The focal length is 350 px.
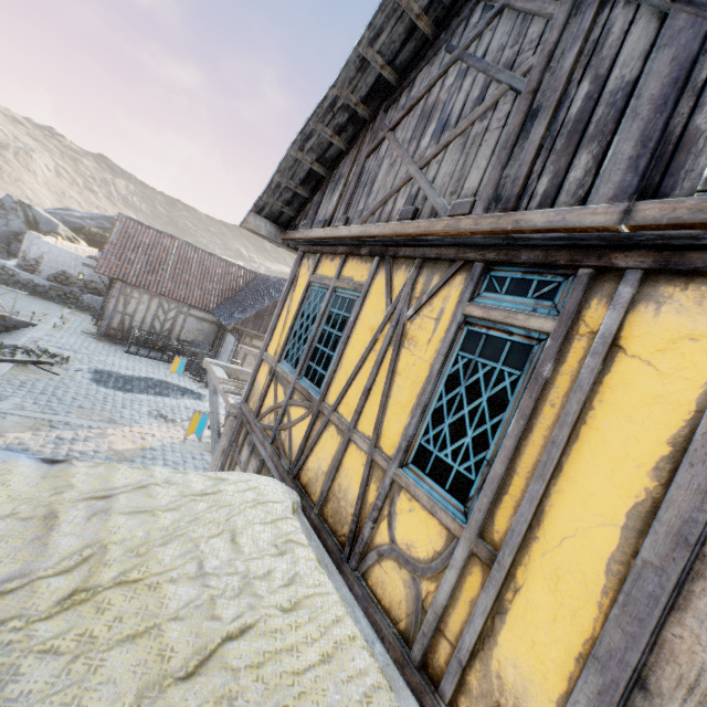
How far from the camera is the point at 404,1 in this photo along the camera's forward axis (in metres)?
3.60

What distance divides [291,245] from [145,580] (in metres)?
5.21

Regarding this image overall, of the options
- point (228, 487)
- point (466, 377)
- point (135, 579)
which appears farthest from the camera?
point (228, 487)

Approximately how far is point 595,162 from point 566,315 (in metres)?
0.87

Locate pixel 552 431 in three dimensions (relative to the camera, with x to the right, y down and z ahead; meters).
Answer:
(1.15, 0.45, 2.03)

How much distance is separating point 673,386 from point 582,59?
215 cm

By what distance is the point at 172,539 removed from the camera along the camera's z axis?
2438mm

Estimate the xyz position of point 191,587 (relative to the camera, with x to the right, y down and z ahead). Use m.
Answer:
(-0.98, 1.42, 2.14)

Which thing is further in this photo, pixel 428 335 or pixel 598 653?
pixel 428 335

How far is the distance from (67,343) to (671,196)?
18.6 meters

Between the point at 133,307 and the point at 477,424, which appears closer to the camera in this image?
the point at 477,424

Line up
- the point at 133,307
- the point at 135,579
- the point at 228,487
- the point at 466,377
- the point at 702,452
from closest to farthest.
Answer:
the point at 702,452 < the point at 135,579 < the point at 466,377 < the point at 228,487 < the point at 133,307

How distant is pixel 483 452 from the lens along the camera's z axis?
2.33 meters

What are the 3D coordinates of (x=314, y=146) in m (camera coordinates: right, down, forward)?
(-0.54, -2.85, 4.87)

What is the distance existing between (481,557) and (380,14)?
5050 millimetres

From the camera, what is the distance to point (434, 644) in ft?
7.30

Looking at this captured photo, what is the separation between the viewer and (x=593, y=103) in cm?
214

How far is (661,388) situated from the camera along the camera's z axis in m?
1.70

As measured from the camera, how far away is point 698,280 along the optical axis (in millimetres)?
1708

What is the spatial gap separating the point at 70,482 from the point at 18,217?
1401 inches

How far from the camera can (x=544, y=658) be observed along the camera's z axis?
1.76 meters

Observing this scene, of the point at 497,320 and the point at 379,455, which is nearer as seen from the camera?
the point at 497,320

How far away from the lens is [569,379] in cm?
204
